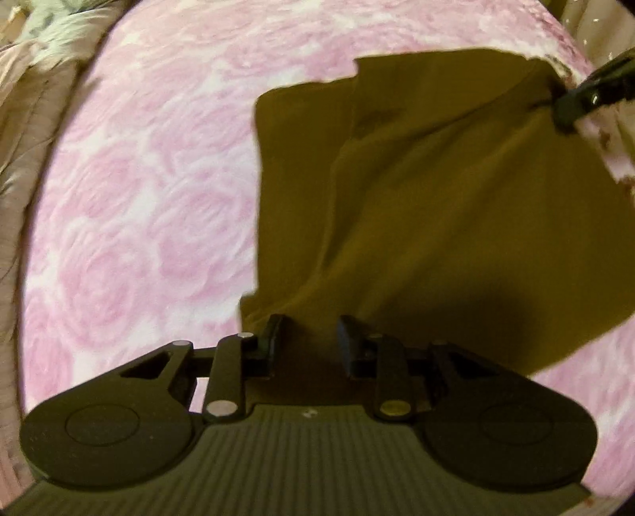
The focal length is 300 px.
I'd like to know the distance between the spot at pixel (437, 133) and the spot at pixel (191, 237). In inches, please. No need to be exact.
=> My estimate is 7 in.
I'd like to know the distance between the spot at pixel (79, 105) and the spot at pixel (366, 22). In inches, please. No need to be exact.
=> My estimate is 17 in.
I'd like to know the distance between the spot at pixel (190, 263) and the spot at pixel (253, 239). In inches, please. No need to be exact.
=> My estimate is 2 in.
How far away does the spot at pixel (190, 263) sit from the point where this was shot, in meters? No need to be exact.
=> It's roughly 0.20 m from the lens.
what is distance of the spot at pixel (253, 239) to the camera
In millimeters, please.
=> Its depth is about 196 mm.
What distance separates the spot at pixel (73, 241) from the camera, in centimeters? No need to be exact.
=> It's roughly 24 cm from the lens.
